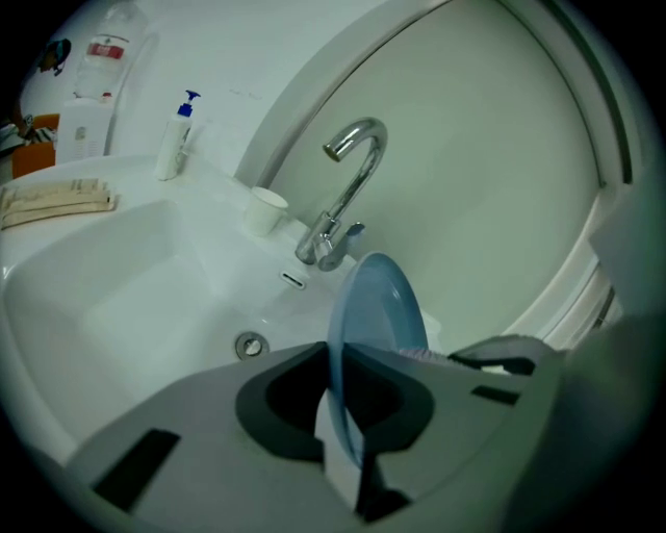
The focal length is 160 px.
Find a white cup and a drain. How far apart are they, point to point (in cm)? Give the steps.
White cup: pixel (266, 210), depth ~ 25.0 cm
Drain: pixel (249, 346), depth ~ 26.0 cm
Offset across the image ~ 25.2 cm
Depth offset = 26.0 - 25.0 = 1.0 cm
Total distance = sqrt(offset across the image**2 + depth offset**2) = sqrt(25.2**2 + 1.0**2) = 25.2 cm
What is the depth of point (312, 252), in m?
0.312
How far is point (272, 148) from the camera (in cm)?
35.9
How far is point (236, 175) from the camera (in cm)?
31.9
